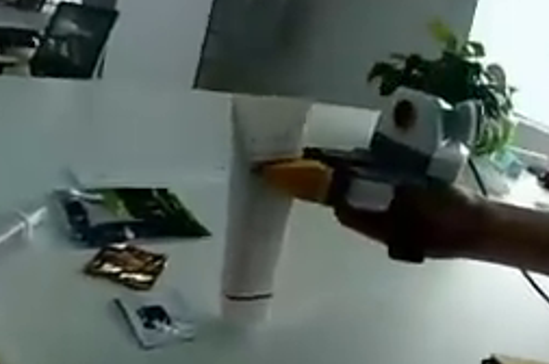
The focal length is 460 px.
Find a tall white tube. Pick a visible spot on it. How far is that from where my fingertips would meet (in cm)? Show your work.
Where the fingertips would meet: at (236, 334), depth ~ 12.4 cm
Tall white tube: at (267, 124), depth ~ 30.5 cm
Ahead = object depth - fingertip depth = 30.5 - 12.4 = 18.1 cm
Right of the fingertips ~ 1.8 cm
Down from the fingertips ~ -7.3 cm
Total distance = sqrt(ahead**2 + right**2 + down**2) = sqrt(18.1**2 + 1.8**2 + (-7.3)**2) = 19.6 cm
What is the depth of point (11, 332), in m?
0.278
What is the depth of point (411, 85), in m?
1.074
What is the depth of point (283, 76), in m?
3.489
